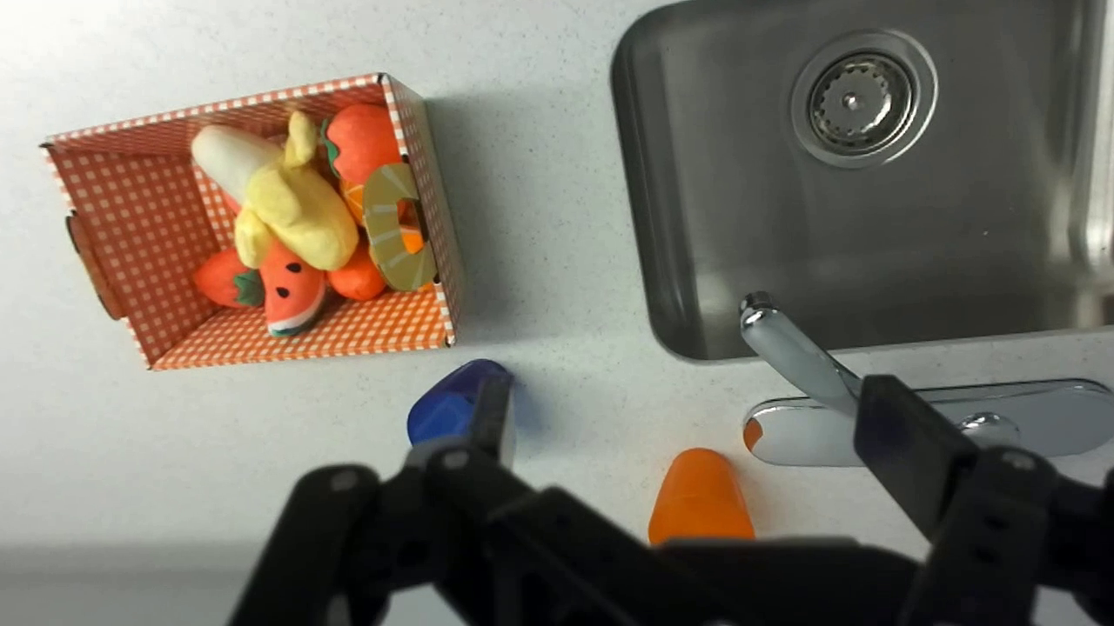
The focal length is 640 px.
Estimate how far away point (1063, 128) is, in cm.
52.1
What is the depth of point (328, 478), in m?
0.107
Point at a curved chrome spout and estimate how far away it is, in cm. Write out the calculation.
Pixel: (829, 383)
Endpoints: (782, 375), (813, 342)
Apparent span = √((813 − 782)² + (375 − 342)²) = 45 px
Actual span ≈ 2.4 cm
Distance from the camera = focal length × actual span / apparent span = 640 × 2.4 / 45 = 34.1 cm
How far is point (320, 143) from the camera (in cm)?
44.9
